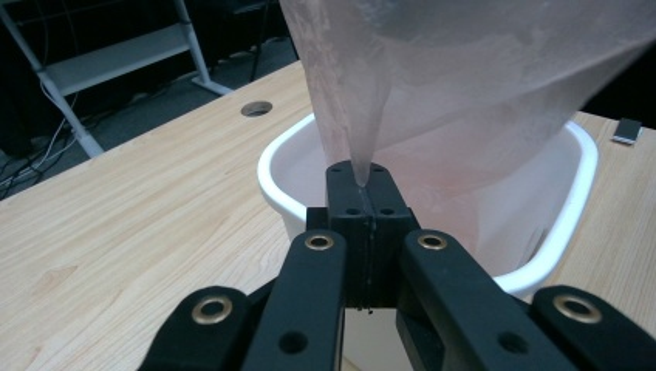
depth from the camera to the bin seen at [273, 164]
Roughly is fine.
0.15 m
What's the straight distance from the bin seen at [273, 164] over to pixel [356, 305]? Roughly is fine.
0.08 m
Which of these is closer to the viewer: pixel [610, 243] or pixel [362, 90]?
pixel [362, 90]
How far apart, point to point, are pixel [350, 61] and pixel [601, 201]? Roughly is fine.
0.33 m
